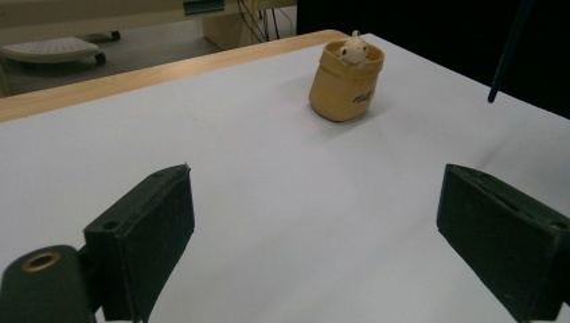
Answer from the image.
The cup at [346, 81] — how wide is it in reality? about 74 millimetres
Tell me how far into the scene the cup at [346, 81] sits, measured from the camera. about 330 millimetres
